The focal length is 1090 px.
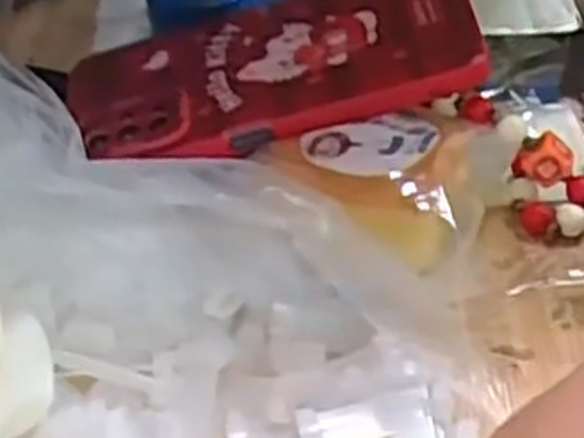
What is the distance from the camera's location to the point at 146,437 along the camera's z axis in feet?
1.097

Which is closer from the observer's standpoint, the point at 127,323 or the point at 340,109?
the point at 127,323

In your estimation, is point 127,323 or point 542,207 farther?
point 542,207

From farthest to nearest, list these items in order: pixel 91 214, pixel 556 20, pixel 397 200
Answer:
pixel 556 20, pixel 397 200, pixel 91 214

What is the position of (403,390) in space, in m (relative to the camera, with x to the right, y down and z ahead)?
(0.035, 0.054, 0.339)

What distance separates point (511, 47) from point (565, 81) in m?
0.034

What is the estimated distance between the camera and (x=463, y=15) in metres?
0.413

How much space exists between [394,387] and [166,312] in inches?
3.07

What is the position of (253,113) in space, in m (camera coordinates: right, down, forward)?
(-0.014, -0.039, 0.404)

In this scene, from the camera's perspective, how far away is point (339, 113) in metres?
0.394

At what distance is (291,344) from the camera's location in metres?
0.358

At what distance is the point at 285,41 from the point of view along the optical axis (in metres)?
0.424

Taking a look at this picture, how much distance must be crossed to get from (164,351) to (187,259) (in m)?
0.034

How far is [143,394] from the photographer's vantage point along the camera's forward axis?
1.127 feet

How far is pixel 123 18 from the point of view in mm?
513

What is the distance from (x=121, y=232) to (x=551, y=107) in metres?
0.200

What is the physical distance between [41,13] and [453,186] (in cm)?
25.0

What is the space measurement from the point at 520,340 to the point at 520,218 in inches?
2.27

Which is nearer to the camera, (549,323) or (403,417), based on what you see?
(403,417)

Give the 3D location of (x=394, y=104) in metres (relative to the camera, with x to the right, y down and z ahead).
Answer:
(0.037, -0.042, 0.395)

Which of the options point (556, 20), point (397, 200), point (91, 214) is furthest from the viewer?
point (556, 20)

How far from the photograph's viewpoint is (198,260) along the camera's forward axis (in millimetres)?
343

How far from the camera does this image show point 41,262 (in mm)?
346
